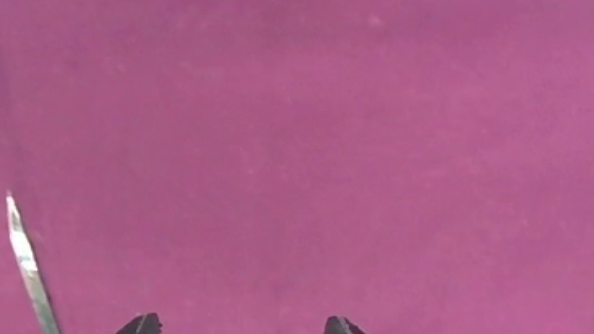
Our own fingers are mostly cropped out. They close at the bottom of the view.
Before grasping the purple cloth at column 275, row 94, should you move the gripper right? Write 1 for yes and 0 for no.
1
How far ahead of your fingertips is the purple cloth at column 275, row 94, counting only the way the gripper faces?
Approximately 15.5 cm
